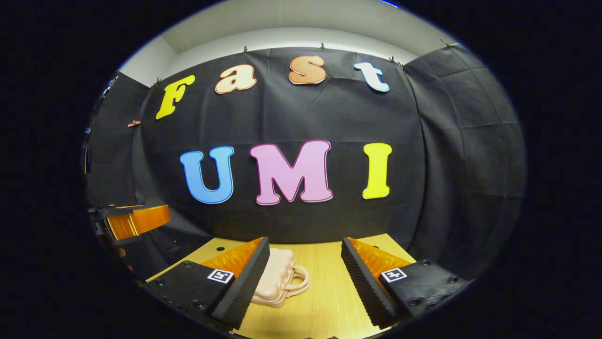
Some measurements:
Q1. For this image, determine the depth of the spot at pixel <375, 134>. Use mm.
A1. 662

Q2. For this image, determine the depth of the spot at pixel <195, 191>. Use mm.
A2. 624

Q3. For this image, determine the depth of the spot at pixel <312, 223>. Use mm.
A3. 714

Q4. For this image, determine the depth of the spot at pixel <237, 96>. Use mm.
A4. 609

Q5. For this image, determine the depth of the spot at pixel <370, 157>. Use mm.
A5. 667

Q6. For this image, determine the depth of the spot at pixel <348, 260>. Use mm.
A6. 107

